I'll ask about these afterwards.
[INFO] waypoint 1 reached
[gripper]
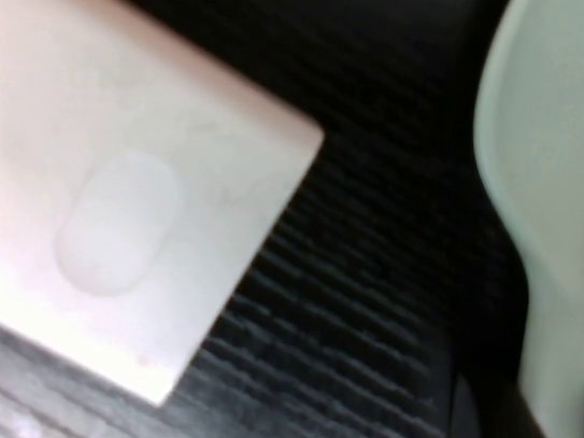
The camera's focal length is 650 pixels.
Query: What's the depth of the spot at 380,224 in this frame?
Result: approximately 0.118 meters
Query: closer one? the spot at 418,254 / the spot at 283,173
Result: the spot at 283,173
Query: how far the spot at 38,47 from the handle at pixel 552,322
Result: approximately 0.096 meters
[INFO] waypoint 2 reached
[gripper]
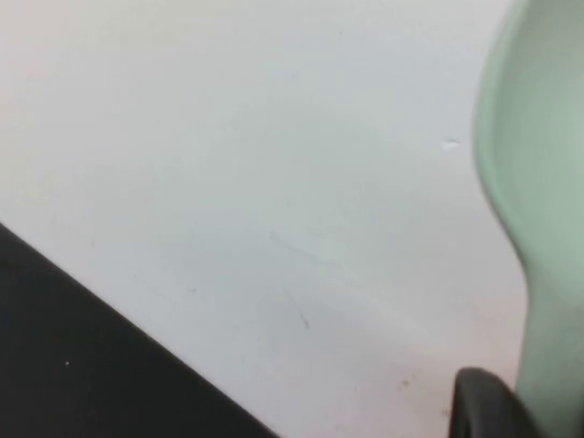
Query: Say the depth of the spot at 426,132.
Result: approximately 0.242 meters
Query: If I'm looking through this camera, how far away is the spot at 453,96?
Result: approximately 0.231 meters
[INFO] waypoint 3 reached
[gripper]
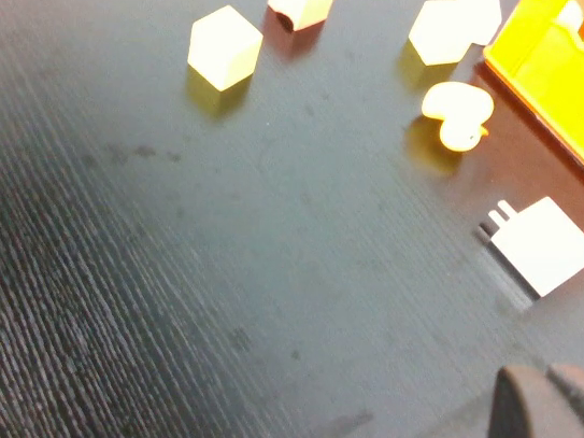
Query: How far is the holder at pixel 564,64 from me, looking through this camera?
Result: approximately 0.521 meters
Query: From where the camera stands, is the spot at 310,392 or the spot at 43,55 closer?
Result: the spot at 310,392
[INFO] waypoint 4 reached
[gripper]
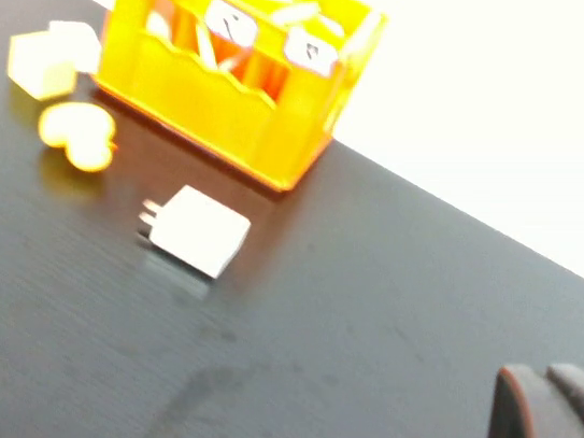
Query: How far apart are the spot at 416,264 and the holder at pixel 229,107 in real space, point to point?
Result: approximately 0.206 meters
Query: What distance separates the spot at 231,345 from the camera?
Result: approximately 0.419 meters
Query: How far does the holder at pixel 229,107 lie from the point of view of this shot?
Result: approximately 0.531 meters
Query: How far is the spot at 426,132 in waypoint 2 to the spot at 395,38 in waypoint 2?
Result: approximately 0.036 meters
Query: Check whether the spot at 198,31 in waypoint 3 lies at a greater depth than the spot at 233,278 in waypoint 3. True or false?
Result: true
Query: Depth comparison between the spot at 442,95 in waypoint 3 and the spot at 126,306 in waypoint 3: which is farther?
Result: the spot at 442,95 in waypoint 3
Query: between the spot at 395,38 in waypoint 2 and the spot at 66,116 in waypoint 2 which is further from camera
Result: the spot at 66,116 in waypoint 2
